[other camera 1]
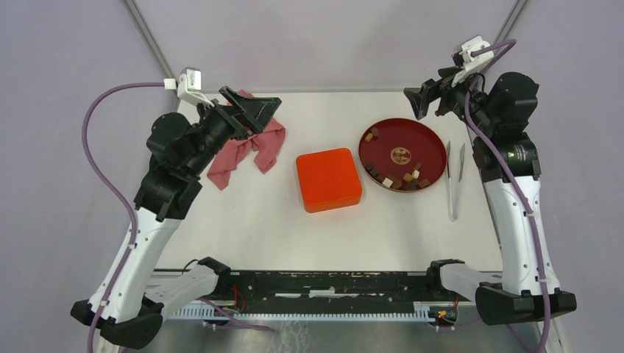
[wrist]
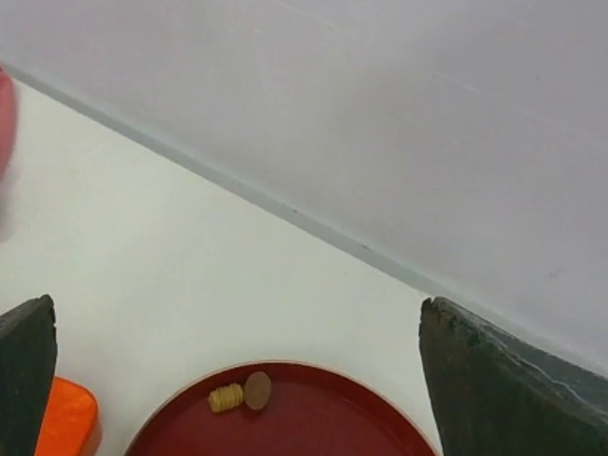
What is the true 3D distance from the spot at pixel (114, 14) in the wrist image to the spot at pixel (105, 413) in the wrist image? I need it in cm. 42.9 centimetres
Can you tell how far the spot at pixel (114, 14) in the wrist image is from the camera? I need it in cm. 69.7 centimetres
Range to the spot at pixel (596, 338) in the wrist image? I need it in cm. 70.8 centimetres
